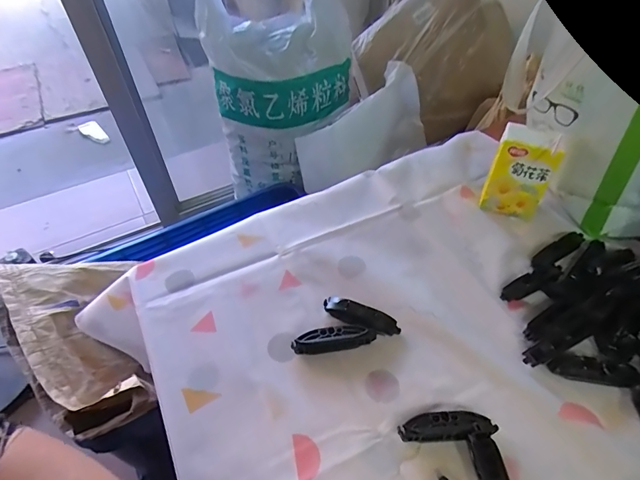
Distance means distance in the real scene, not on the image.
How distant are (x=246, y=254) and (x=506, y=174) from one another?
1.073 feet

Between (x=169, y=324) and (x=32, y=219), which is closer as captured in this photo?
(x=169, y=324)

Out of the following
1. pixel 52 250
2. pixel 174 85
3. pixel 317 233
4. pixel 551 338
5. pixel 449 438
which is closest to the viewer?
pixel 449 438

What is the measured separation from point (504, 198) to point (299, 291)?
0.28 m

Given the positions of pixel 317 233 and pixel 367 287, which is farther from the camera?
pixel 317 233

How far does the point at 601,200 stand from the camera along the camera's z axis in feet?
1.51

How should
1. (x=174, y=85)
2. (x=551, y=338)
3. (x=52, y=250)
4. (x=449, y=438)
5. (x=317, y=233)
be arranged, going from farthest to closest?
(x=174, y=85), (x=52, y=250), (x=317, y=233), (x=551, y=338), (x=449, y=438)

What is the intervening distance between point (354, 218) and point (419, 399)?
23.0 cm

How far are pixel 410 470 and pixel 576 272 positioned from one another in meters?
0.29

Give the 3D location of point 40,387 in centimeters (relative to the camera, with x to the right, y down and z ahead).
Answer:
(-41.9, 22.1, 59.0)

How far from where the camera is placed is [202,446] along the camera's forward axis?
336mm

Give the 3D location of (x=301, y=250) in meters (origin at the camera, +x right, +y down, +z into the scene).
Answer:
(-0.022, 0.013, 0.477)

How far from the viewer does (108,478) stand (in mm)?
263

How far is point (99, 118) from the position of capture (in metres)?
1.80

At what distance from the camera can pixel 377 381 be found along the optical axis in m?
0.38

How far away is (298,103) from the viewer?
88.4 centimetres

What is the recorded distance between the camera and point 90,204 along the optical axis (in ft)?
4.29

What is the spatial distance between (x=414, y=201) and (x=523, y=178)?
131mm

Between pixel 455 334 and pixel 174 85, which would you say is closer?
pixel 455 334

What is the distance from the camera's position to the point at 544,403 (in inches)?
13.92

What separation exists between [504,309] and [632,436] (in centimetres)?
14.4

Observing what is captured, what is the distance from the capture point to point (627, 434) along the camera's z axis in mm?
338

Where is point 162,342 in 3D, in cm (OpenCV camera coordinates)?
(-16.0, 10.4, 39.9)
